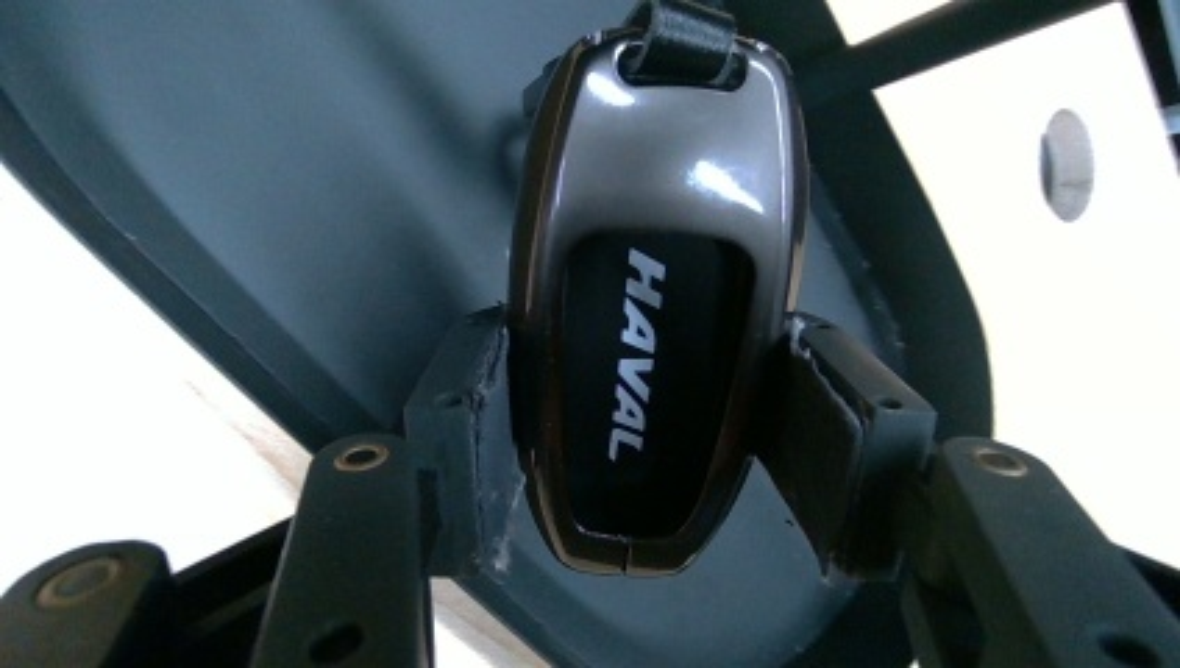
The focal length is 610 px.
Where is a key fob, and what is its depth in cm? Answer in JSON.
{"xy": [658, 243], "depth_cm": 7.4}
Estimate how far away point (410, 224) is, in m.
0.14
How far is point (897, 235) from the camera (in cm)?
18.9
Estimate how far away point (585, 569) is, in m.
0.10
